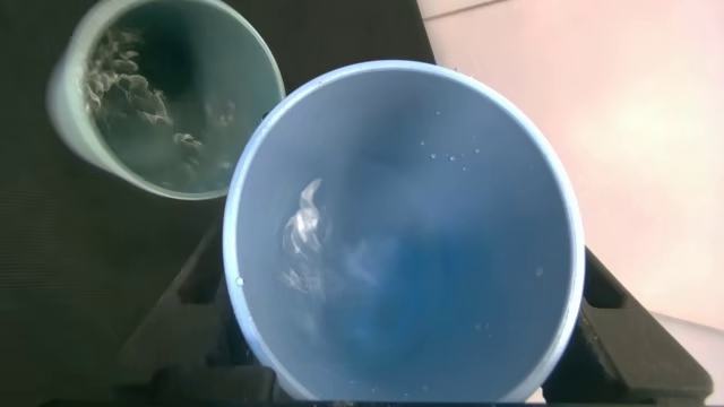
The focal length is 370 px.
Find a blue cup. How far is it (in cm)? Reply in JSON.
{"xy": [403, 233], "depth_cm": 12.5}
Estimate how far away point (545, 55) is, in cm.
33.9
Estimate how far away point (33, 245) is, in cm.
18.0
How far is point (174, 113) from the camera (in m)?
0.206
